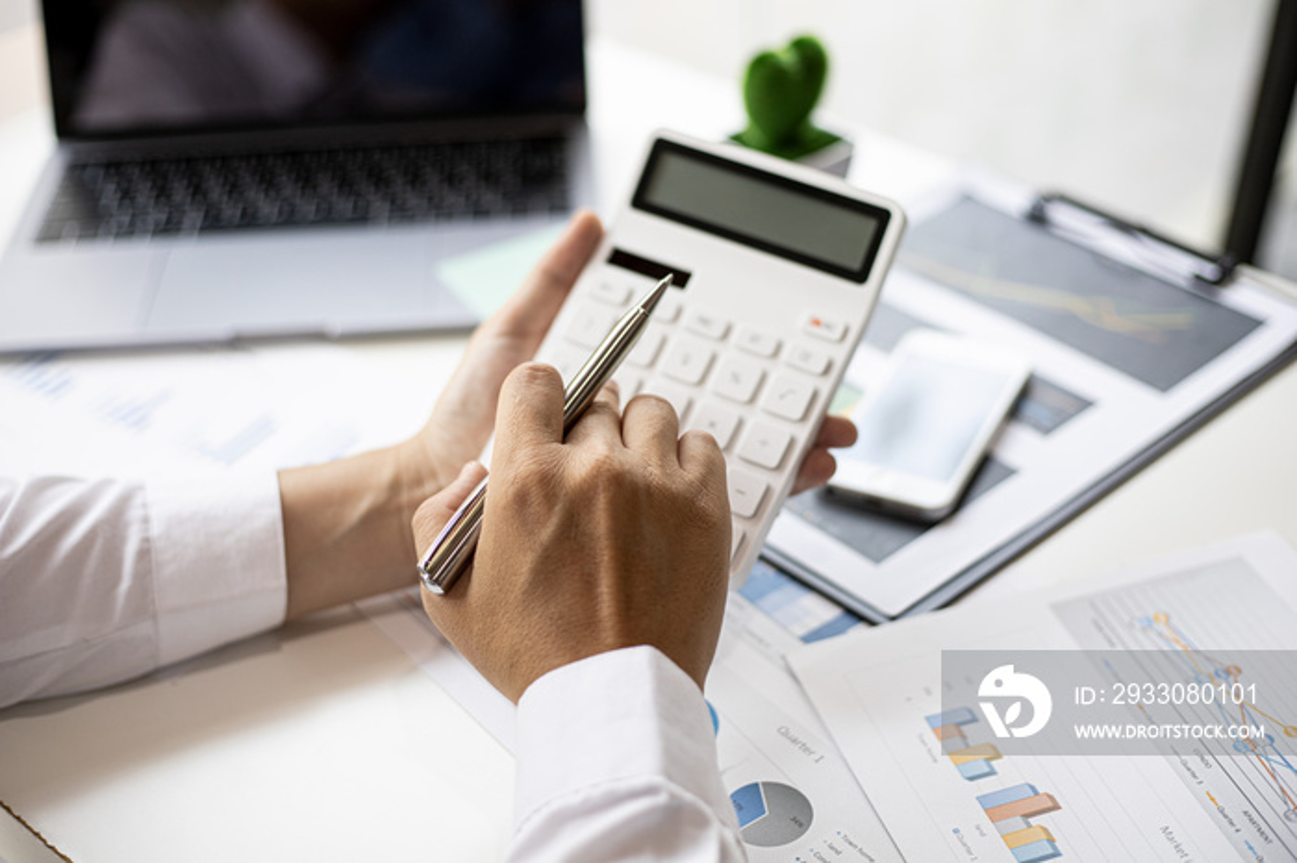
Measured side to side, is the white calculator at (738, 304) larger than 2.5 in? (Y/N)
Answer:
Y
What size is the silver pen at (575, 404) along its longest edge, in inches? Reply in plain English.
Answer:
Roughly 5.6 in at its longest.
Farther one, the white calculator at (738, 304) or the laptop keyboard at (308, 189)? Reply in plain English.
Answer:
The laptop keyboard, by depth.
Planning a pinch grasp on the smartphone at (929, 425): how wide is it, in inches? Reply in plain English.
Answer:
Approximately 2.3 in.
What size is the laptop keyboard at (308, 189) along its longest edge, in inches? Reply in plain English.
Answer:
Looks like 11.1 in.
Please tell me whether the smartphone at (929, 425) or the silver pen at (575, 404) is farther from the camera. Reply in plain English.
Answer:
The smartphone is deeper.
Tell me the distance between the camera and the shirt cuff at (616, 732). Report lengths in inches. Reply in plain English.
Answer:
It's about 22.6 in away.
